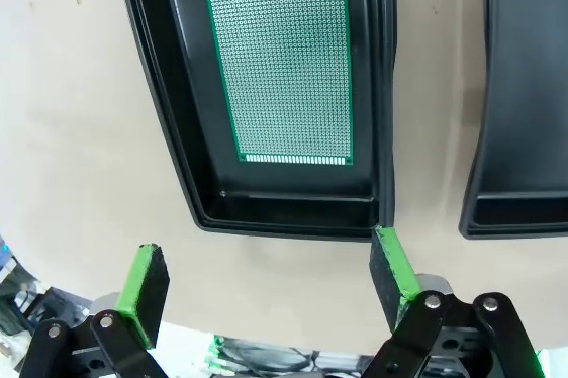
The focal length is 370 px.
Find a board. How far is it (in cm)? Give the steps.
Location: (285, 71)
Endpoints: (222, 77), (350, 69)
Size in the image = √((350 − 222)² + (77 − 69)²) = 128 px
Physical size ≈ 7.8 cm
Depth = focal length × physical size / size in the image = 370 × 7.8 / 128 = 22.5 cm
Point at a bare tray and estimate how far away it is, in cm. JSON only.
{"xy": [548, 71], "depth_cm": 17.0}
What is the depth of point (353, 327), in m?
0.34
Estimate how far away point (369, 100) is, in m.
0.21
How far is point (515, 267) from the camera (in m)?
0.26
